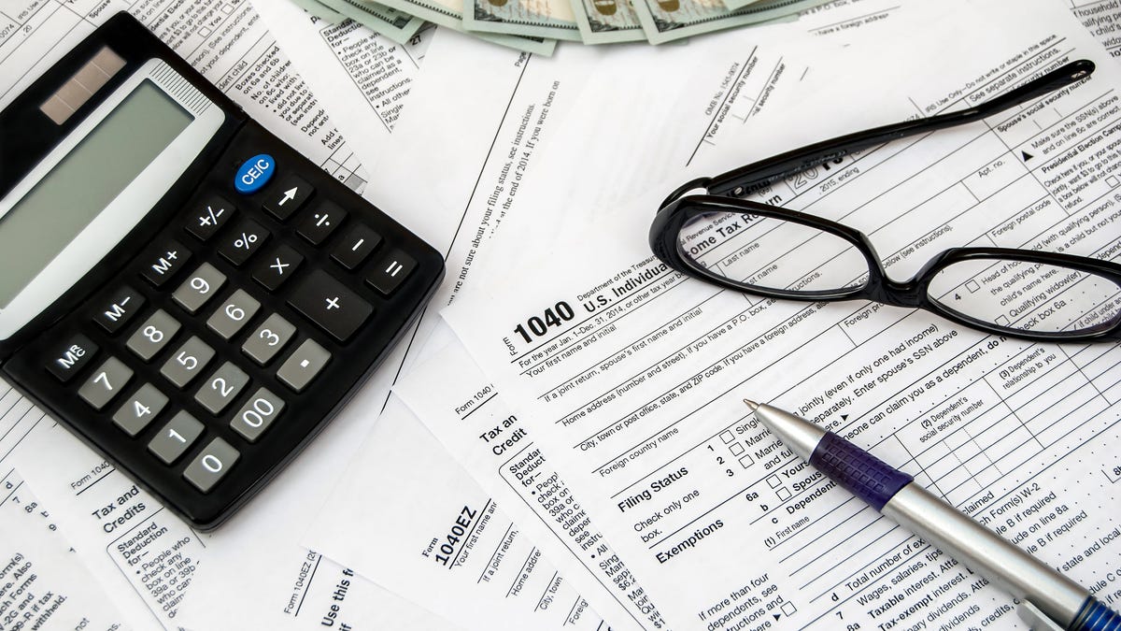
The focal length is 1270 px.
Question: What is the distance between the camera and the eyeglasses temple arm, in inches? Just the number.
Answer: 14.5

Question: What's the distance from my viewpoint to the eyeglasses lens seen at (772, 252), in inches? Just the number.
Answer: 14.5

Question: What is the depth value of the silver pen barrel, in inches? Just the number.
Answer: 12.8

